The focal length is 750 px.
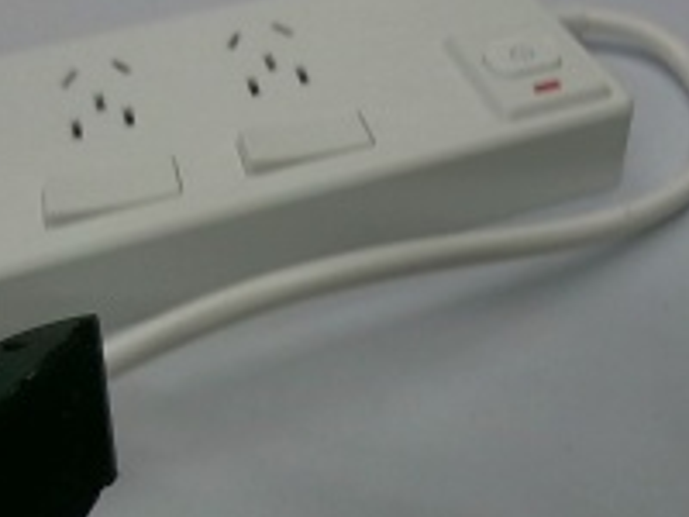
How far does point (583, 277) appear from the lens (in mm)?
171

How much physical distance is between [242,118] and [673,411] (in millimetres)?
116

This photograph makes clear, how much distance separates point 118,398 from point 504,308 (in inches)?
3.39

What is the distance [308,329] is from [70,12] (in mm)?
174

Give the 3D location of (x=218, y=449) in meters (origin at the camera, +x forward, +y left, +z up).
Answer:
(0.149, 0.025, -0.038)

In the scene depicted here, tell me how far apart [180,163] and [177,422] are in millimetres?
58

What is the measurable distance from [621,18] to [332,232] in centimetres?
12.2

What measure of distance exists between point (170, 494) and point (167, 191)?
63 millimetres

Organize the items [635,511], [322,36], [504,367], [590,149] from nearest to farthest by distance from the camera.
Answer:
[635,511]
[504,367]
[590,149]
[322,36]

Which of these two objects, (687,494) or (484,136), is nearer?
(687,494)

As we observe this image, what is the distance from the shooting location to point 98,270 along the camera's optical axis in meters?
0.161

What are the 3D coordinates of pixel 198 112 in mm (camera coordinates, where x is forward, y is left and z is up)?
(184, 35, 35)

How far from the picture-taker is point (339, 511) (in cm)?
13.8

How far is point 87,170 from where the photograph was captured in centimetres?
17.2

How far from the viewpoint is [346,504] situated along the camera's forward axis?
0.455 feet

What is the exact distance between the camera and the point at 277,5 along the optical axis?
216 mm

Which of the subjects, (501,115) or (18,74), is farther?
(18,74)

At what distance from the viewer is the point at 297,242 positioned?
0.171m

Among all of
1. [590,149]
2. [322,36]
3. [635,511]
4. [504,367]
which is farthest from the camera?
[322,36]

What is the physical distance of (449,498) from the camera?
138 mm

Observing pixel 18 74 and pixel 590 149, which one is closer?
pixel 590 149

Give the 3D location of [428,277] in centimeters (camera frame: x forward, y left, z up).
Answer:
(17.5, -2.0, -0.5)

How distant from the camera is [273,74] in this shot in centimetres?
19.3
